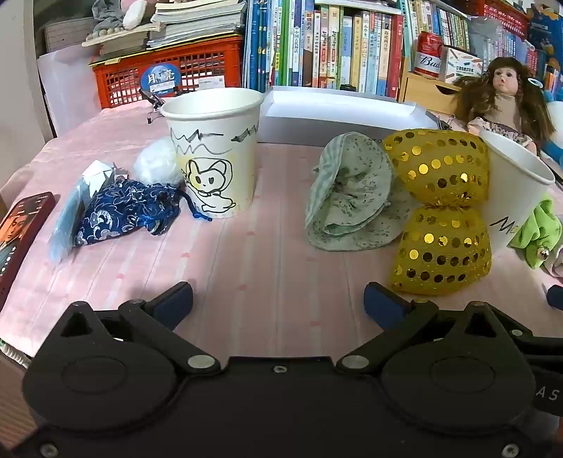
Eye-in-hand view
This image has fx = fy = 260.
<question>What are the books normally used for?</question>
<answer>Books are normally used for reading.</answer>
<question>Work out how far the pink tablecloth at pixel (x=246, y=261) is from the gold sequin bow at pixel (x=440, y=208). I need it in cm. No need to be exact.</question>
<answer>~13 cm</answer>
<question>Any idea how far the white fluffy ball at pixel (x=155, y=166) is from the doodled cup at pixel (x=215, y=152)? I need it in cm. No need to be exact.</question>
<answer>Somewhere around 7 cm.</answer>
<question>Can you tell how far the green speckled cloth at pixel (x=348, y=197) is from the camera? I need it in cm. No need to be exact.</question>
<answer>19 cm or so.</answer>
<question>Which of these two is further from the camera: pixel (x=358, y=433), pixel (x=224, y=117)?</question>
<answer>Pixel (x=224, y=117), I'd say.</answer>
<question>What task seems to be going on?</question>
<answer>The gripper seems to be getting ready to pick up or sort items on the table.</answer>
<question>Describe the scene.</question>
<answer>A black gripper with two padded fingers reaches over a table with a pink cover. Paper cups with drawings and crumpled pieces of cloth, including a shiny gold dotted one, sit on the table. Behind them are a shallow white tray, a row of books, a red basket and a long-haired doll.</answer>
